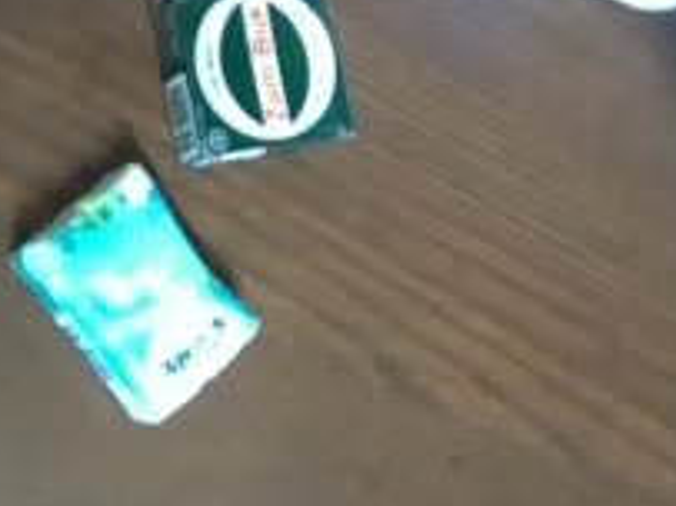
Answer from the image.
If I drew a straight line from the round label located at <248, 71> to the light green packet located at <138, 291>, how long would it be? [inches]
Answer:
approx. 3.7 inches
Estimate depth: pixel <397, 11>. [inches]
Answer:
approx. 18.2 inches
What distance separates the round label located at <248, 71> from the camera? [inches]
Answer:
approx. 15.5 inches
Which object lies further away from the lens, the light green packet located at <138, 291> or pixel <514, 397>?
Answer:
pixel <514, 397>
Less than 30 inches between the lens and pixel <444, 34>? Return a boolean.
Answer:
true
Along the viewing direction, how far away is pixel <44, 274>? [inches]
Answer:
approx. 13.6 inches
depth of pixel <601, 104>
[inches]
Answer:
approx. 20.2 inches
